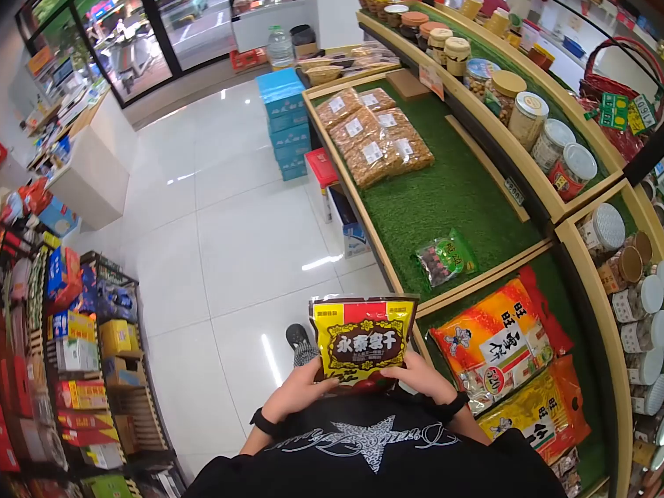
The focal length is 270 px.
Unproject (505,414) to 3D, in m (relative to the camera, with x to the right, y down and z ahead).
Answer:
(0.534, 0.516, 0.583)

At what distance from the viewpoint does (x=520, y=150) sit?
478mm

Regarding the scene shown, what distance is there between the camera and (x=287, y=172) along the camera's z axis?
1.73 meters

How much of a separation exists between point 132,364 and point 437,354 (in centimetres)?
162.5

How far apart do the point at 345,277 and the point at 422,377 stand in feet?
3.85

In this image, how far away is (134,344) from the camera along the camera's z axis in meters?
1.25

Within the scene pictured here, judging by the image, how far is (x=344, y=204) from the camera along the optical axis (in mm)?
1312

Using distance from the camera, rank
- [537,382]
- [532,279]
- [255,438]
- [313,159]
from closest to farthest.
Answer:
[255,438]
[537,382]
[532,279]
[313,159]

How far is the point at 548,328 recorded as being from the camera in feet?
2.15

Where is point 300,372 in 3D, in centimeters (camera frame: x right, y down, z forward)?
(-5.0, 19.2, 38.5)

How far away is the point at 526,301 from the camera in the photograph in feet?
2.22

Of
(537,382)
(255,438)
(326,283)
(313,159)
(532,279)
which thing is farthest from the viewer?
(326,283)

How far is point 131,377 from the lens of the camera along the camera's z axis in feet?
3.68

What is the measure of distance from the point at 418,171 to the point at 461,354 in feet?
2.28

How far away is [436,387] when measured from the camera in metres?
0.35

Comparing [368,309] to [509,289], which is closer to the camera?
[368,309]

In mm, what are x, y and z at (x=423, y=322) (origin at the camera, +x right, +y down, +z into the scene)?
(281, 228, 772)

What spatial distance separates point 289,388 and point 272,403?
3.6 cm

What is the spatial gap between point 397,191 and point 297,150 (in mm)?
853

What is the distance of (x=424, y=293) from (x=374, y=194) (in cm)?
40.5

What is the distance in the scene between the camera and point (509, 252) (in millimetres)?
796

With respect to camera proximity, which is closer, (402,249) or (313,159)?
(402,249)

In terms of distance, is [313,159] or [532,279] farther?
[313,159]
